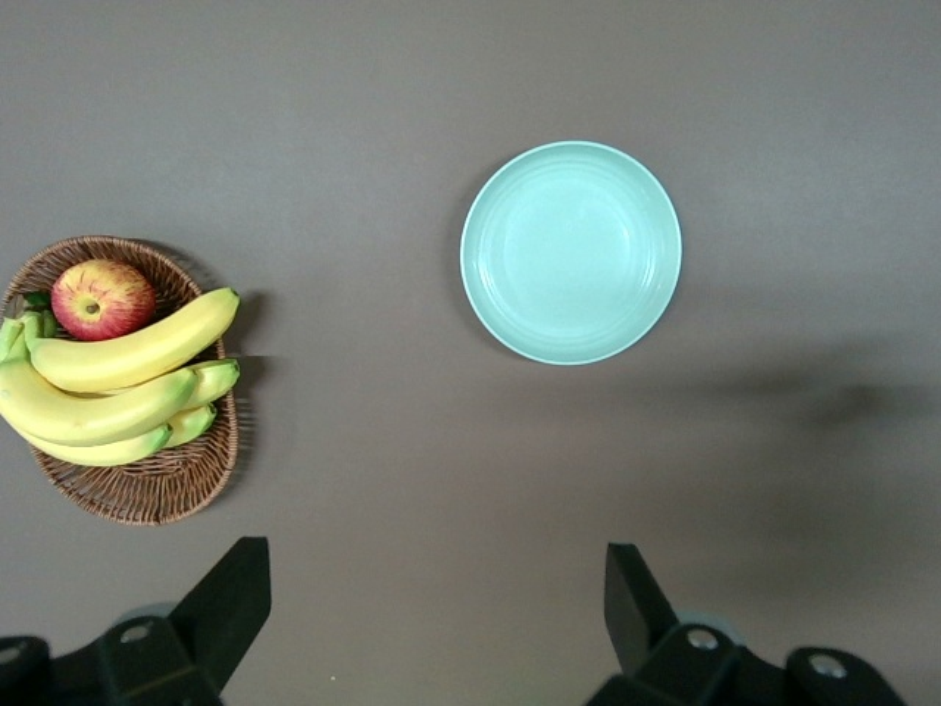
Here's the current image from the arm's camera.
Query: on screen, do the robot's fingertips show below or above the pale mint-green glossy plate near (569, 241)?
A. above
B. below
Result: B
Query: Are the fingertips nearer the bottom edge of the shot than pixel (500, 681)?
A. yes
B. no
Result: B
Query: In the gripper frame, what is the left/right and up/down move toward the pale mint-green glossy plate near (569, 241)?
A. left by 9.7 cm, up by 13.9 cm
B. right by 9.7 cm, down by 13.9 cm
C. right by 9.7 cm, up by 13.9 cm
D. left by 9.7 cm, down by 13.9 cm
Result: C
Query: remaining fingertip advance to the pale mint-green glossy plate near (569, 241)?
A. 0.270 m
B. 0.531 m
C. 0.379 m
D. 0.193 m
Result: C
